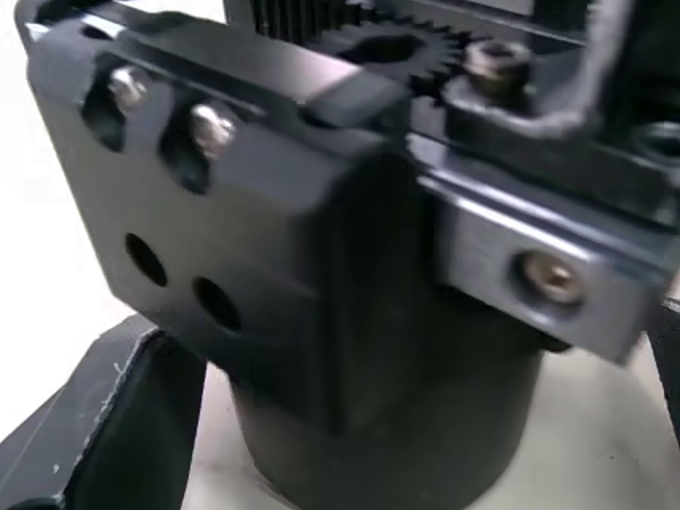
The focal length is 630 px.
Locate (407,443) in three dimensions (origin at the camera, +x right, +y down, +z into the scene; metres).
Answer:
(0.008, 0.023, 0.075)

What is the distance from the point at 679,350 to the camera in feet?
0.276

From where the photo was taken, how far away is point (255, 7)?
0.077 m

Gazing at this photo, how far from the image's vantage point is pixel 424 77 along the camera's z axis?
6.1cm

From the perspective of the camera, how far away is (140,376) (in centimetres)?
7.2

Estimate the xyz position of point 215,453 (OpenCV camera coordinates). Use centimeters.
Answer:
(-2.0, 3.1, 10.0)

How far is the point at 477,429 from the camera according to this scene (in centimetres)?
7.8

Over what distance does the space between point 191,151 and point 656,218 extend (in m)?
0.038

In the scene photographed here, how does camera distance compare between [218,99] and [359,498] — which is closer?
[218,99]

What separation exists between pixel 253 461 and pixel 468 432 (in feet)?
0.122

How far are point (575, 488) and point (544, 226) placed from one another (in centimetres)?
6.1

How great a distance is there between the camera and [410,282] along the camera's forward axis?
2.17 inches

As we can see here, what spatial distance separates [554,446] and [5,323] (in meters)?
0.101

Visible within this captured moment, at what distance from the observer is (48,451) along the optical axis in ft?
0.204

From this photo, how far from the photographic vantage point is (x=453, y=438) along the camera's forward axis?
0.253 feet

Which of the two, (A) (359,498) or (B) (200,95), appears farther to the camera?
(A) (359,498)

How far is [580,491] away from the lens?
0.092 meters

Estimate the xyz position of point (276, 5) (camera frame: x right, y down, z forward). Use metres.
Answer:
(-0.007, -0.029, 0.076)

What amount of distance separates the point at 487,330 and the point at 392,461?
0.082 feet

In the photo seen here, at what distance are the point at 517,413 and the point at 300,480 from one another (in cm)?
3.2
